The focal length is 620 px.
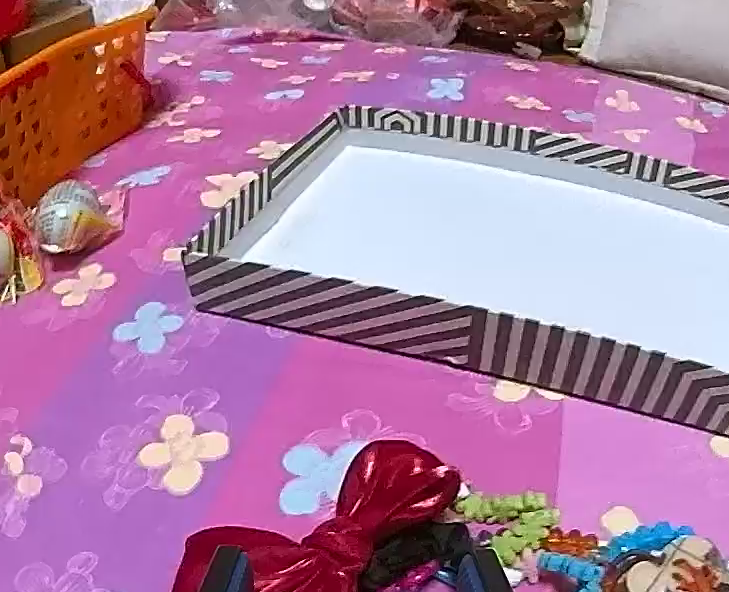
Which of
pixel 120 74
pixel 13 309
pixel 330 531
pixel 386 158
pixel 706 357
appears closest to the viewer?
pixel 330 531

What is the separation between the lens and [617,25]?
0.893 metres

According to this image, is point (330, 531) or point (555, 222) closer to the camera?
point (330, 531)

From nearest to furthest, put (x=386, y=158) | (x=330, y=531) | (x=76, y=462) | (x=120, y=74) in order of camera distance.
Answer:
(x=330, y=531) < (x=76, y=462) < (x=386, y=158) < (x=120, y=74)

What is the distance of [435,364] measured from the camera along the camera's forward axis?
0.925 ft

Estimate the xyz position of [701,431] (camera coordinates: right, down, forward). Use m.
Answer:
(0.155, 0.055, 0.248)

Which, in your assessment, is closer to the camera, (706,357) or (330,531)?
(330,531)

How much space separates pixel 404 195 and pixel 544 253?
0.105m

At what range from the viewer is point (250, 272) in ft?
0.942

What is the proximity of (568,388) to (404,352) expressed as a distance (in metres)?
0.077

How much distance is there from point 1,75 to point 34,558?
327 millimetres

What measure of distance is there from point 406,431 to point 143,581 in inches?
4.75

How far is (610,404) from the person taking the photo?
0.258 metres

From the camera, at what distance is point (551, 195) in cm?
41.7

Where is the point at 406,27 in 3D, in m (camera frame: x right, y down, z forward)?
(0.062, -0.401, 0.852)

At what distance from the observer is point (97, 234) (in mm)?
373

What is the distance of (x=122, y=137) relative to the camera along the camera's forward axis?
0.547 m

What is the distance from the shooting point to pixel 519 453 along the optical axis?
0.240 meters

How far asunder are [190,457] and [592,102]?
574 millimetres

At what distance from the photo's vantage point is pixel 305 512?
0.712 ft

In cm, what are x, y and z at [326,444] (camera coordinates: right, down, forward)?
(-1.5, 6.0, 24.4)

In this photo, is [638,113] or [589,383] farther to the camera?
[638,113]

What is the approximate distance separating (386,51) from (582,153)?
1.437 feet
